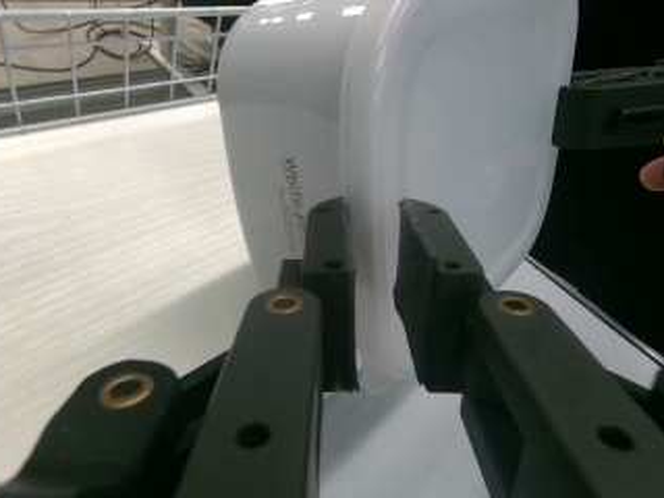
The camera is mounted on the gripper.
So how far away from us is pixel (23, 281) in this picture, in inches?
14.3 inches.
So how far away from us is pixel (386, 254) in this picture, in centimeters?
12.6 centimeters.
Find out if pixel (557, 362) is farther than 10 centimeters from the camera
No.
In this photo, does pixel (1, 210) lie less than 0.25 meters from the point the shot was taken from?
No.
